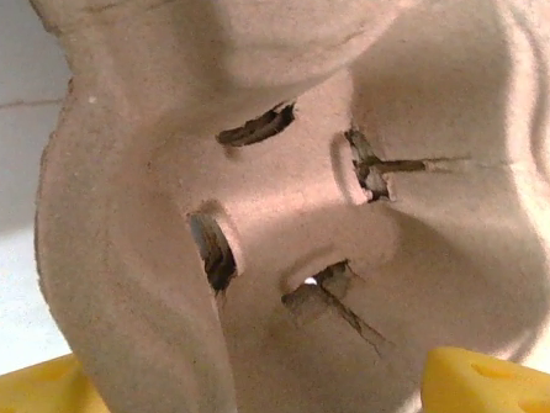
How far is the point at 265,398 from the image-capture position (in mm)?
110

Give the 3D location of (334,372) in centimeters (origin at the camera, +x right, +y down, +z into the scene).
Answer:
(1.4, 3.9, 11.6)

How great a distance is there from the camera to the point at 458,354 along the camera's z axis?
0.086 meters

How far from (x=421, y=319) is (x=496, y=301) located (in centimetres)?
1.8

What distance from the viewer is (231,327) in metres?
0.124

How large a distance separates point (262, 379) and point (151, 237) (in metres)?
0.054

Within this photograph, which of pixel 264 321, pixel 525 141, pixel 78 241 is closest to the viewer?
pixel 78 241

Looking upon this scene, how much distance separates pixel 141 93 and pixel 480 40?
2.78 inches

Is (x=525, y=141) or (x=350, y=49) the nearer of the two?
(x=350, y=49)

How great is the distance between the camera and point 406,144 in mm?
122

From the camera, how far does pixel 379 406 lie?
0.351 ft

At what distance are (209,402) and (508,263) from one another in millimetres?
77

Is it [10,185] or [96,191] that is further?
[10,185]

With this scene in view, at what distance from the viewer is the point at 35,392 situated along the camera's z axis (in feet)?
0.239

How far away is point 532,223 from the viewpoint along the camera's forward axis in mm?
108

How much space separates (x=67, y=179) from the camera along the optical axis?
6.2 centimetres

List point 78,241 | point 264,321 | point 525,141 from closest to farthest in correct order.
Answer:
point 78,241 → point 525,141 → point 264,321

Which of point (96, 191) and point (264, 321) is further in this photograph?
point (264, 321)

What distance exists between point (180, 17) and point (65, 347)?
3.89 inches

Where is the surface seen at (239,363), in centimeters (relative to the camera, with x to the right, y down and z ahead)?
(-0.9, 3.8, 11.7)

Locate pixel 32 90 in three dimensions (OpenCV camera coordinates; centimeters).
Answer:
(-5.7, -2.7, 11.2)

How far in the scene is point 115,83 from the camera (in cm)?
6.3

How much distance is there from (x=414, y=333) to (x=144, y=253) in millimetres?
74
